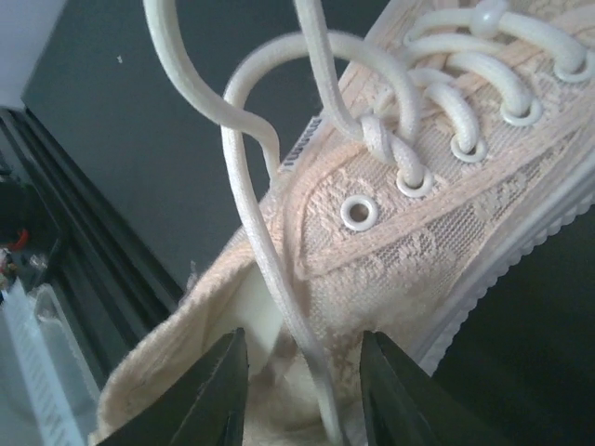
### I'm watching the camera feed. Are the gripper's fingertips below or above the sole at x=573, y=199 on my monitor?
Below.

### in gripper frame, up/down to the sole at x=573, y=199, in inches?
Up by 1.5 inches.

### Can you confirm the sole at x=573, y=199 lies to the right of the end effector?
Yes.

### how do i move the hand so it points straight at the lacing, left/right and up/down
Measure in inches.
Right by 1.8 inches; up by 3.1 inches.

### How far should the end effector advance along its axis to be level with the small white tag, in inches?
~1.5 inches.

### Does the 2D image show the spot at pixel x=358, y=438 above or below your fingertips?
Below.

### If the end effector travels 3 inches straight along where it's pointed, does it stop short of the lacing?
No.

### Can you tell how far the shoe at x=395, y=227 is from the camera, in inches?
~3.4 inches.

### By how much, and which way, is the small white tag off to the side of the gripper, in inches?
Left by 0.2 inches.

